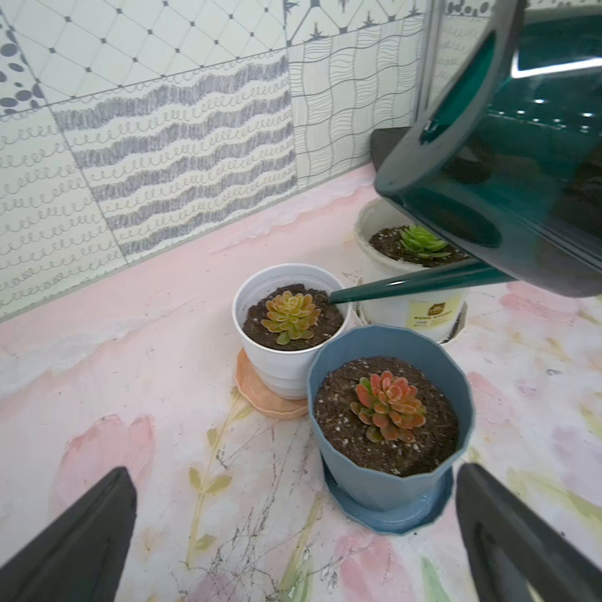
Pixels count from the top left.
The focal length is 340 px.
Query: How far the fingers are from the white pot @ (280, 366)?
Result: 25.0 cm
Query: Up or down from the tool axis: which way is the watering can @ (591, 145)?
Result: up
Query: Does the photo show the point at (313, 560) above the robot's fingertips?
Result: no
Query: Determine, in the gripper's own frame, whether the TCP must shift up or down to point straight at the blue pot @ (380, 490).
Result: down
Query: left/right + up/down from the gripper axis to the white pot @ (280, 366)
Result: left by 1.6 cm / down by 13.0 cm
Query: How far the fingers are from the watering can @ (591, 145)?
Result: 20.3 cm
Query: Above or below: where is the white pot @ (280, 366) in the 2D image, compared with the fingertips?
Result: above
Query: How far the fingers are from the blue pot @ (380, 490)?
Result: 19.9 cm
